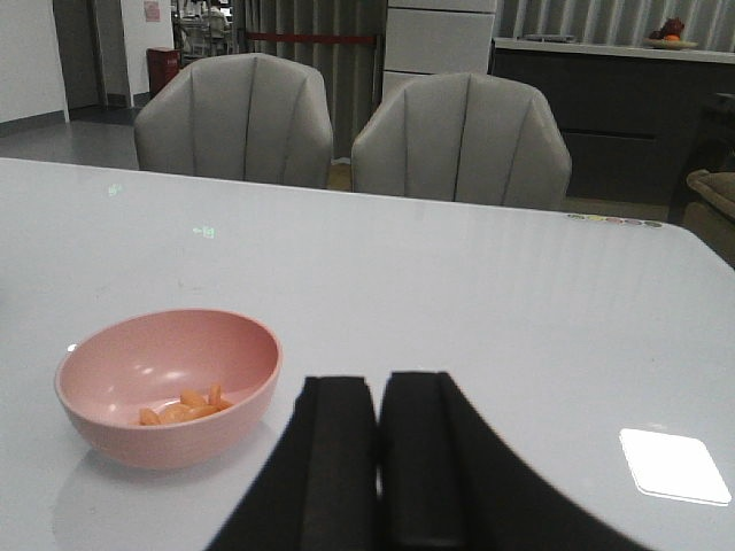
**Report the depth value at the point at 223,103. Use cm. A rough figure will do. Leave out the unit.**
137

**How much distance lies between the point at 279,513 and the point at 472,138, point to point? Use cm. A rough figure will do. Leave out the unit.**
126

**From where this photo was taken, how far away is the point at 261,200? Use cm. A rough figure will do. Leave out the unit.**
85

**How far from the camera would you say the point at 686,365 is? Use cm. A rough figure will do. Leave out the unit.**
49

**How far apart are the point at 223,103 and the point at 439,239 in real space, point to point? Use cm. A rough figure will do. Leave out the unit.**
84

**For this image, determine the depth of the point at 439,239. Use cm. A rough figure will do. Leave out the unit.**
74

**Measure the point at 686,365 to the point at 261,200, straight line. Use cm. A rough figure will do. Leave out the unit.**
59

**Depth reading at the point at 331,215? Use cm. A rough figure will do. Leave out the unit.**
81

